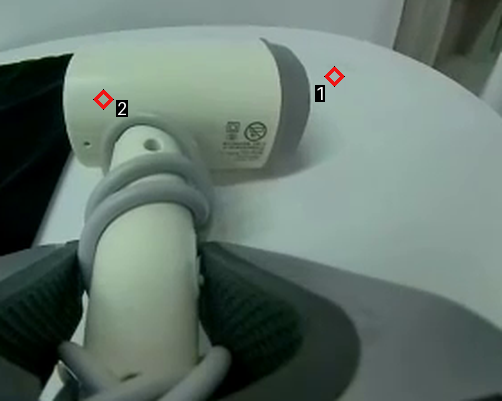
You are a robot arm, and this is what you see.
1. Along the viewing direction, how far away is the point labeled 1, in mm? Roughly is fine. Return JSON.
{"value_mm": 269}
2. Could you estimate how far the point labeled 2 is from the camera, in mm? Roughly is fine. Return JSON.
{"value_mm": 96}
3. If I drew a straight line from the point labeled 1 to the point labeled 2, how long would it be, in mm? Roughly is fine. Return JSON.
{"value_mm": 242}
